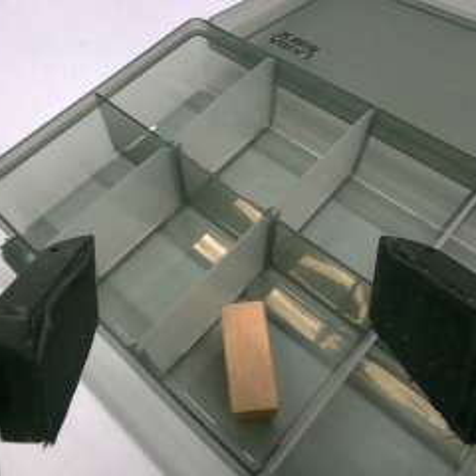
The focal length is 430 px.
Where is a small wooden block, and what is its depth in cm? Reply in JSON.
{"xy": [248, 357], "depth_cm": 13.9}
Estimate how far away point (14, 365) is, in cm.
6.6
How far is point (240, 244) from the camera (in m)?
0.14
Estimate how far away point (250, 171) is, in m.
0.21
